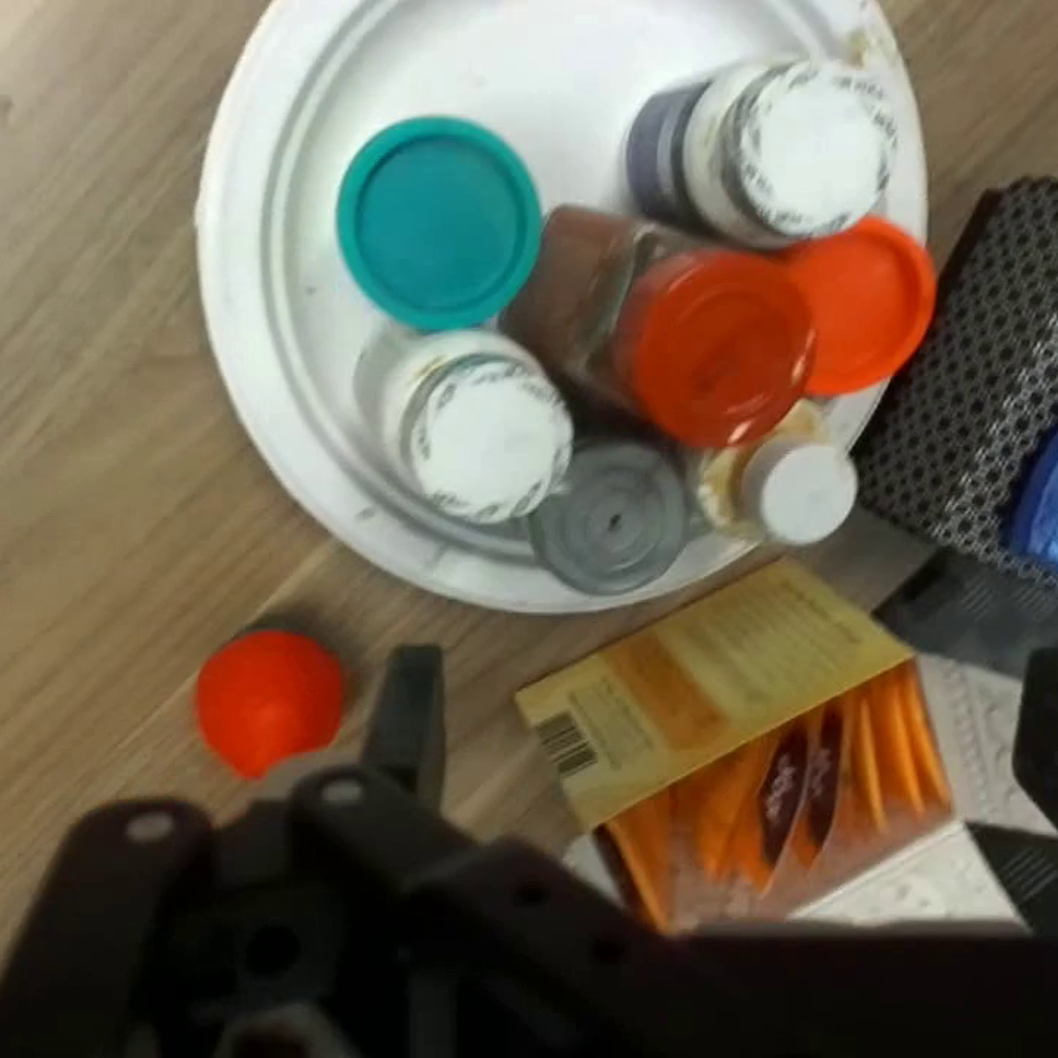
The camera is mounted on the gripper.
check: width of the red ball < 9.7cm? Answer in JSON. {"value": true}
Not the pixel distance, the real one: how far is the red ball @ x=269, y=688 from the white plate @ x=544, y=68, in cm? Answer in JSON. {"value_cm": 19.3}
